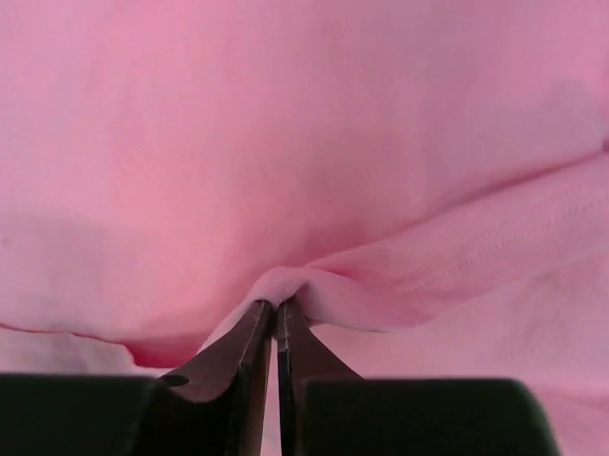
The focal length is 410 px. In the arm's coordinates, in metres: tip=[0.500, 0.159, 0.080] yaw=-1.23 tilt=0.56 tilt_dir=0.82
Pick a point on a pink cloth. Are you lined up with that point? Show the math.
Pink cloth: at (410, 165)
Going straight down, the gripper lands at: (288, 285)
Offset right in the image ≈ 0.042 m
Offset up in the image ≈ 0.043 m
Image right, in the arm's axes = (cos(yaw), sin(yaw)) = (cos(-1.23), sin(-1.23)) = (0.334, -0.942)
Image up, in the arm's axes = (-sin(yaw), cos(yaw)) = (0.942, 0.334)
Move = offset right × image right + offset up × image up = 0.042 × (0.334, -0.942) + 0.043 × (0.942, 0.334) = (0.055, -0.025) m
New position = tip + move = (0.500, 0.159) + (0.055, -0.025) = (0.555, 0.134) m
Length of the move = √(0.055² + (-0.025)²) = 0.060 m
Lined up (within 0.02 m)? 0.060 ≥ 0.02, so no
